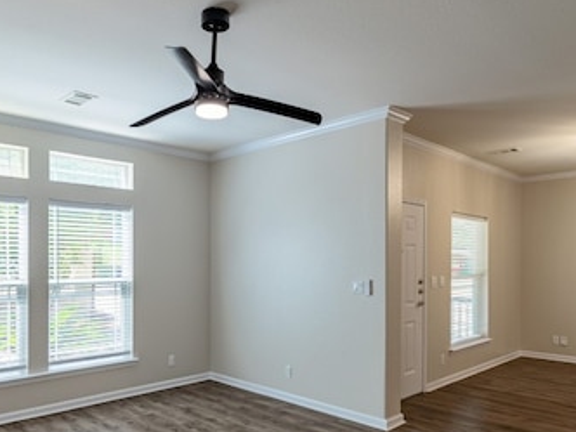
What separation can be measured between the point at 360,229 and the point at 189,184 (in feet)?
7.47

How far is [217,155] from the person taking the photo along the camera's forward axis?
5.93 metres

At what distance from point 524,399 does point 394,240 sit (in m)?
2.49

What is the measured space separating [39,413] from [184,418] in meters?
1.40

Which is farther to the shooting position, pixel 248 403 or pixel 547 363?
pixel 547 363

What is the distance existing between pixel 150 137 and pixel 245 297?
6.77ft

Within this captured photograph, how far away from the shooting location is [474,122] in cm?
490

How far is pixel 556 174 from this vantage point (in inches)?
302

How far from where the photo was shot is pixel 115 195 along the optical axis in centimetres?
500

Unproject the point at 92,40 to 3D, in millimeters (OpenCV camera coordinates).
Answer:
(-1183, -1037, 2898)

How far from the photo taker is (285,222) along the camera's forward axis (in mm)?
5169

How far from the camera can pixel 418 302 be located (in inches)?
213

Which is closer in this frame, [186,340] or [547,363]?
[186,340]

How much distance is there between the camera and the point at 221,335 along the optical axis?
568cm

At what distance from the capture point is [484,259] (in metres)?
6.85

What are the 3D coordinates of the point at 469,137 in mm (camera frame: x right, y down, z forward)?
(1872, -785, 5495)

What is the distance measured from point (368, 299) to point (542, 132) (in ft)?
8.37

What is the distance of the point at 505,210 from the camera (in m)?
7.46

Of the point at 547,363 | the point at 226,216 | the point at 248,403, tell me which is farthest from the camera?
the point at 547,363

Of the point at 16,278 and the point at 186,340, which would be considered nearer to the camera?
the point at 16,278

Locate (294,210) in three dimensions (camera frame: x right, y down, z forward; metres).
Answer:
(0.03, -0.03, 5.11)

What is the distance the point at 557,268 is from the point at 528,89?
4448 millimetres

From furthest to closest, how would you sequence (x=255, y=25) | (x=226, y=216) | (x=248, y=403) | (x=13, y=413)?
(x=226, y=216) → (x=248, y=403) → (x=13, y=413) → (x=255, y=25)
